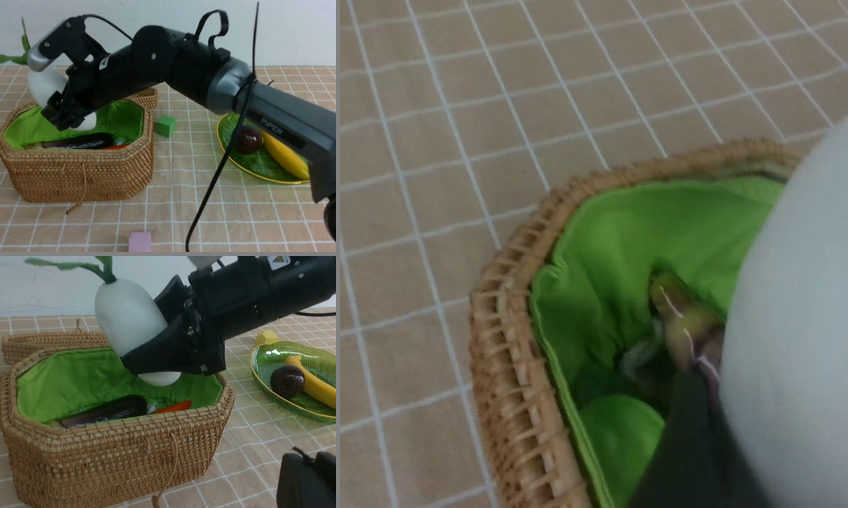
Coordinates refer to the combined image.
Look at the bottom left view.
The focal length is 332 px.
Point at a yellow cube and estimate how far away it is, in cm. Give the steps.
Pixel: (267, 337)
Edges: (255, 338), (276, 335)
Apparent size = sqrt((276 - 255)^2 + (338 - 335)^2) = 21 px
Real size ≈ 4.8 cm
Distance = focal length * real size / apparent size = 332 * 4.8 / 21 = 75.9 cm
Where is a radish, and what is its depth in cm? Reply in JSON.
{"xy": [125, 318], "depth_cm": 32.1}
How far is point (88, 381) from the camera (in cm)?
44.5
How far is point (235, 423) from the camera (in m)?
0.580
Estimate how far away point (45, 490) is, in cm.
34.7
